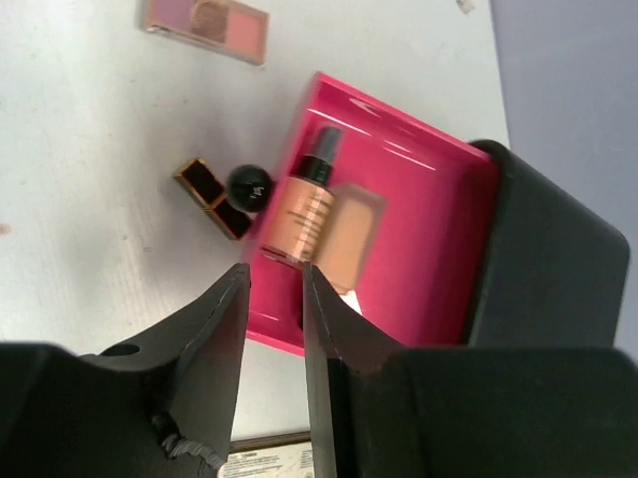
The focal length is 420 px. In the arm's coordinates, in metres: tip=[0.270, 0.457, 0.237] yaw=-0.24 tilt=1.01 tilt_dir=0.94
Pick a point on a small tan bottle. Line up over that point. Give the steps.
Small tan bottle: pixel (306, 202)
Going straight down, the gripper lands at: (143, 247)
Gap right in the picture ≈ 0.067 m
Gap up in the picture ≈ 0.032 m
Picture right, in the arm's axes = (cos(yaw), sin(yaw)) = (cos(-0.24), sin(-0.24)) = (0.971, -0.238)
Picture up, in the arm's axes = (-sin(yaw), cos(yaw)) = (0.238, 0.971)
Move = gap right · picture right + gap up · picture up = 0.067 · (0.971, -0.238) + 0.032 · (0.238, 0.971) = (0.073, 0.015) m
Goal = tip + move = (0.270, 0.457) + (0.073, 0.015) = (0.343, 0.472) m
Length of the move = √(0.073² + 0.015²) = 0.075 m
Lined up before moving (within 0.02 m)? 0.075 ≥ 0.02, so no
